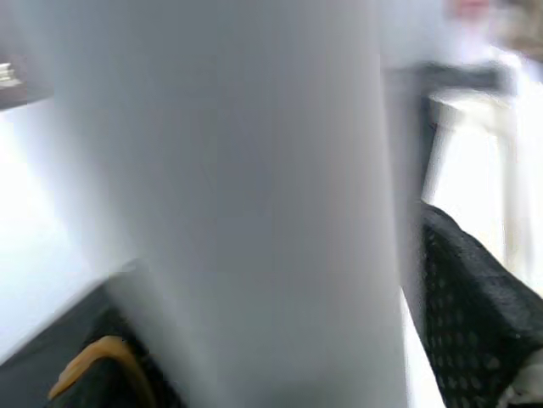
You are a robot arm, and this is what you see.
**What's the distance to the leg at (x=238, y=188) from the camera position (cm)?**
5.2 cm

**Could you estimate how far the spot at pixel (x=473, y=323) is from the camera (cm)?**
5.8 cm

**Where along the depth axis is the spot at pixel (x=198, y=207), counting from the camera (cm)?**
5.3 cm

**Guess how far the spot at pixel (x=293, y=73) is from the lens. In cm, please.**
4.7 cm

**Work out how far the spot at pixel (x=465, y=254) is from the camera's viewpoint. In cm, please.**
6.2 cm

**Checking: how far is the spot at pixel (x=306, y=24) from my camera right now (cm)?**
4.5 cm

